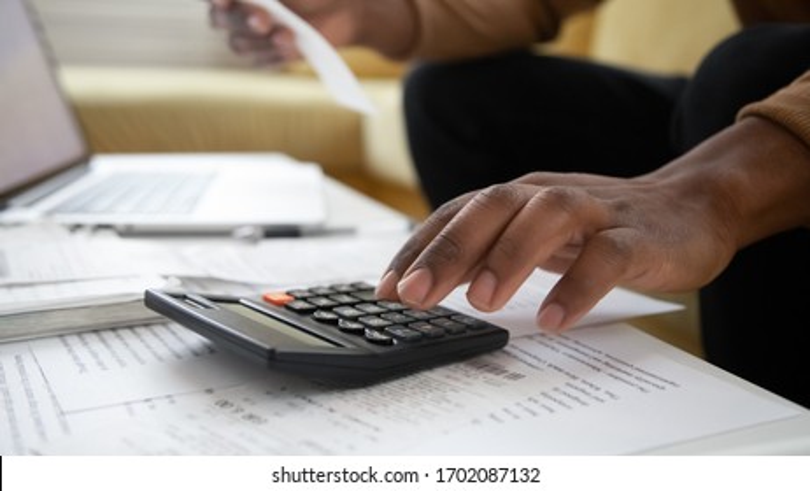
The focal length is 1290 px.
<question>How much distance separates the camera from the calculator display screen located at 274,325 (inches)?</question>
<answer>25.7 inches</answer>
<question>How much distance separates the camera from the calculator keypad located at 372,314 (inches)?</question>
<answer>26.5 inches</answer>
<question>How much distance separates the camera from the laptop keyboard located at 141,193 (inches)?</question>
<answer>43.8 inches</answer>
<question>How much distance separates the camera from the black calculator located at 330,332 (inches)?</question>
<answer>25.5 inches</answer>
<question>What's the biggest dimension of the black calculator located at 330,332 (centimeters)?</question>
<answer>18.1 centimeters</answer>
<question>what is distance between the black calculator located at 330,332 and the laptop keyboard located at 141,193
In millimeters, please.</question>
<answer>511 millimeters</answer>
